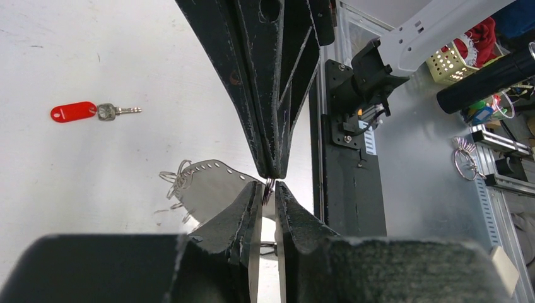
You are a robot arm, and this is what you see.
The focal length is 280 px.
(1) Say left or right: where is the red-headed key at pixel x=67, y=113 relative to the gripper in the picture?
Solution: left
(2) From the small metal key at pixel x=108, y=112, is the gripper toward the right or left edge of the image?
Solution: right
